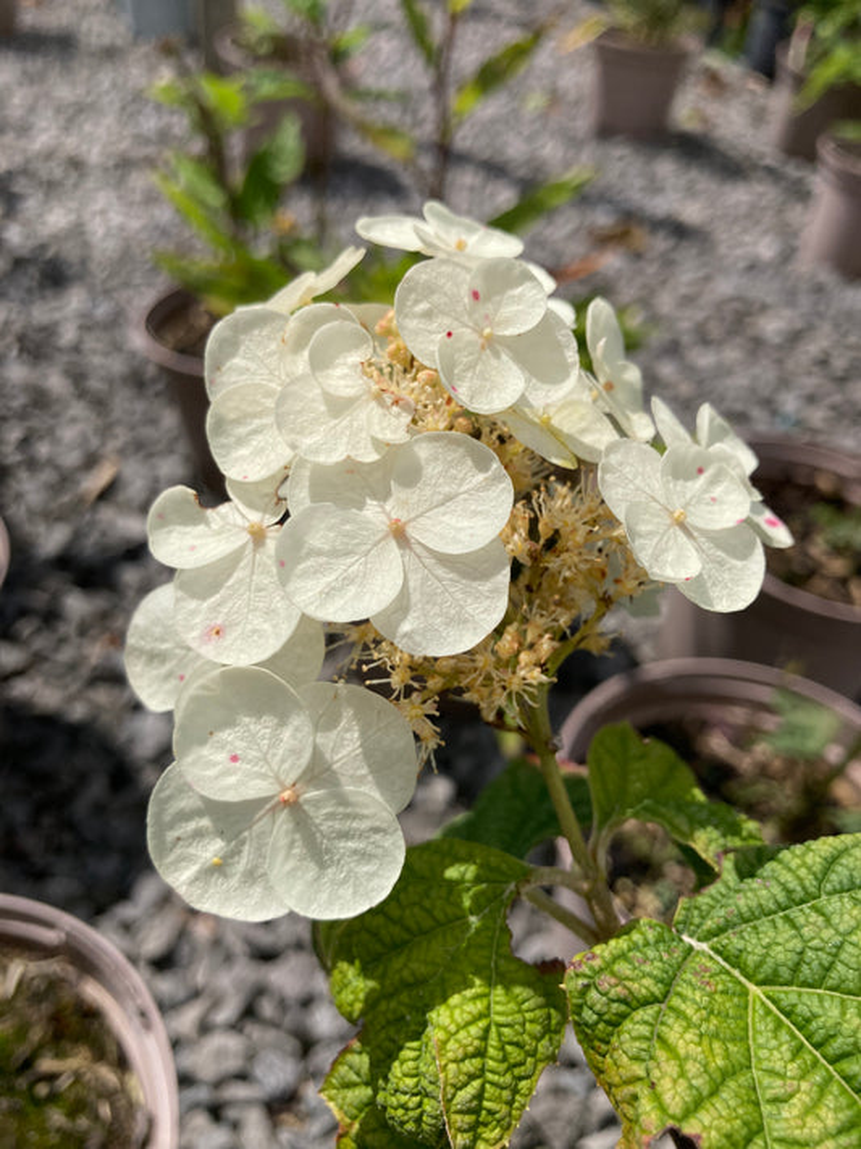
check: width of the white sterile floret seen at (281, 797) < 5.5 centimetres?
Yes
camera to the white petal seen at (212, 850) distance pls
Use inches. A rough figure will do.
About 8 inches
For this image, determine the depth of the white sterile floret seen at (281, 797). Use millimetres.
About 208 millimetres
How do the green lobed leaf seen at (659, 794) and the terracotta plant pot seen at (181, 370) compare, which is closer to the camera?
The green lobed leaf
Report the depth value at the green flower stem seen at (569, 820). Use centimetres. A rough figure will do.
About 24 centimetres
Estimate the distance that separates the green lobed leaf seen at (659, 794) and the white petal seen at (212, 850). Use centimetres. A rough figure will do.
About 9 centimetres
